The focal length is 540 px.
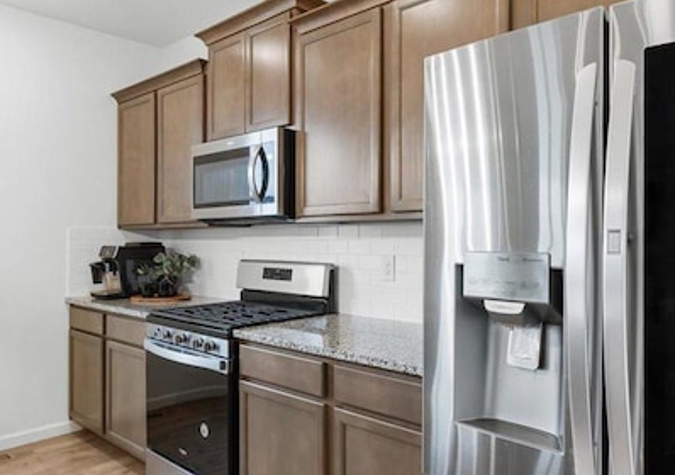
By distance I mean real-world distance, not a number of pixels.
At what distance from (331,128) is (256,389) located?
117 cm

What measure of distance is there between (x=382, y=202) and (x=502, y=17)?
0.82 metres

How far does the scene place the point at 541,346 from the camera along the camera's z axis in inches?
45.8

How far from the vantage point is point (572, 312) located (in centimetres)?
105

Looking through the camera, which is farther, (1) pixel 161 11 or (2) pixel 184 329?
(1) pixel 161 11

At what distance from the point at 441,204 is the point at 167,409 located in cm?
194

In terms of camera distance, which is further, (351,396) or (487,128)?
(351,396)

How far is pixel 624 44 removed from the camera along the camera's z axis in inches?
40.2

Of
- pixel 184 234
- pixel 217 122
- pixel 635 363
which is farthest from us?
pixel 184 234

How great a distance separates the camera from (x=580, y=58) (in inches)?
42.9

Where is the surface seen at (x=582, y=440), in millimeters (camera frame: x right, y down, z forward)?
(498, 412, 1024)

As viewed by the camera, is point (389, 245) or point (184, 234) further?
point (184, 234)

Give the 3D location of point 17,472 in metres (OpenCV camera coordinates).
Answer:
(-1.80, 1.34, 3.16)

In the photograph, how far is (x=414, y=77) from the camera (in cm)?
211

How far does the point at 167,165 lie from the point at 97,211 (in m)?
0.79

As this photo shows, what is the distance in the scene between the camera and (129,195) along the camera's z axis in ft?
12.7

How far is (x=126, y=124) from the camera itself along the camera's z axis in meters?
3.92

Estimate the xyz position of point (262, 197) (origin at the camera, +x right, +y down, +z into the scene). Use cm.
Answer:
(-36, -19, 267)

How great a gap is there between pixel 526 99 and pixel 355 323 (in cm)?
153

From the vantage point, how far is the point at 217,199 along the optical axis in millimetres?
3011

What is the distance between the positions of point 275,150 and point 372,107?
58 cm

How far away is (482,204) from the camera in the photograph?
125 cm

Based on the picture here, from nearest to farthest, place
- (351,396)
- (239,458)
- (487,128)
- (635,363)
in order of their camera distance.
(635,363) → (487,128) → (351,396) → (239,458)
